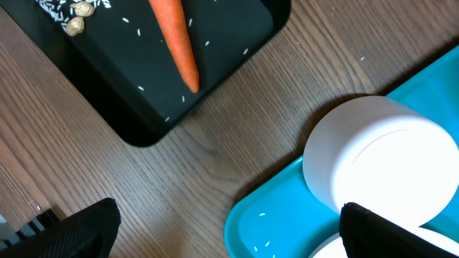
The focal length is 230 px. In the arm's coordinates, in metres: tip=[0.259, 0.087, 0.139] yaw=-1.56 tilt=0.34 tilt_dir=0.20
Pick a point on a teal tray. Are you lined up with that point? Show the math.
Teal tray: pixel (281, 223)
Where the gripper would land: (239, 145)
Offset right in the picture ≈ 0.046 m
Offset up in the picture ≈ -0.083 m
Picture right, in the arm's axes = (cos(yaw), sin(yaw)) = (cos(-1.56), sin(-1.56)) = (0.011, -1.000)
Picture up, in the arm's axes = (-sin(yaw), cos(yaw)) = (1.000, 0.011)
Move = offset right × picture right + offset up × picture up = 0.046 × (0.011, -1.000) + (-0.083) × (1.000, 0.011) = (-0.082, -0.047) m
Goal = tip + move = (0.259, 0.087) + (-0.082, -0.047) = (0.177, 0.040) m
Length of the move = √((-0.082)² + (-0.047)²) = 0.095 m
Lined up (within 0.02 m)? 0.095 ≥ 0.02, so no
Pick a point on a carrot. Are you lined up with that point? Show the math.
Carrot: pixel (176, 34)
Where the gripper would land: (239, 145)
Offset right in the picture ≈ -0.057 m
Offset up in the picture ≈ 0.104 m
Picture right, in the arm's axes = (cos(yaw), sin(yaw)) = (cos(-1.56), sin(-1.56)) = (0.011, -1.000)
Picture up, in the arm's axes = (-sin(yaw), cos(yaw)) = (1.000, 0.011)
Move = offset right × picture right + offset up × picture up = -0.057 × (0.011, -1.000) + 0.104 × (1.000, 0.011) = (0.103, 0.058) m
Goal = tip + move = (0.259, 0.087) + (0.103, 0.058) = (0.362, 0.145) m
Length of the move = √(0.103² + 0.058²) = 0.118 m
Lined up (within 0.02 m)? 0.118 ≥ 0.02, so no
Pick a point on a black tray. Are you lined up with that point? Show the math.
Black tray: pixel (112, 61)
Where the gripper would land: (239, 145)
Offset right in the picture ≈ -0.130 m
Offset up in the picture ≈ 0.085 m
Picture right, in the arm's axes = (cos(yaw), sin(yaw)) = (cos(-1.56), sin(-1.56)) = (0.011, -1.000)
Picture up, in the arm's axes = (-sin(yaw), cos(yaw)) = (1.000, 0.011)
Move = offset right × picture right + offset up × picture up = -0.130 × (0.011, -1.000) + 0.085 × (1.000, 0.011) = (0.084, 0.131) m
Goal = tip + move = (0.259, 0.087) + (0.084, 0.131) = (0.343, 0.218) m
Length of the move = √(0.084² + 0.131²) = 0.156 m
Lined up (within 0.02 m)? 0.156 ≥ 0.02, so no
